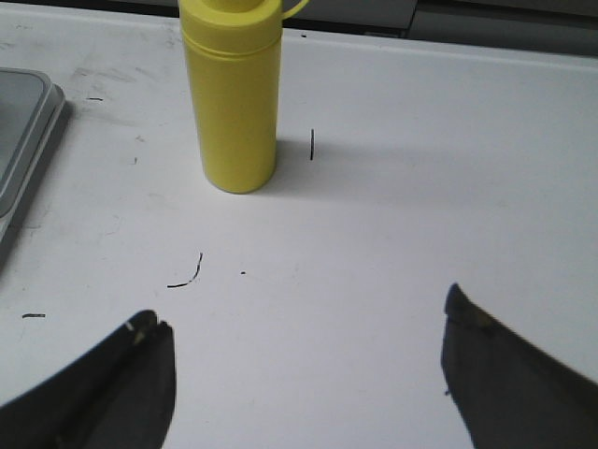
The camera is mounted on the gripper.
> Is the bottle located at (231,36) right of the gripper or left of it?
left
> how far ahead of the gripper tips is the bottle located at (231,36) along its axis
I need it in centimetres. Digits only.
18.4
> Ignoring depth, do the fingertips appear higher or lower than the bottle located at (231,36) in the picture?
lower
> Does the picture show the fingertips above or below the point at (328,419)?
above
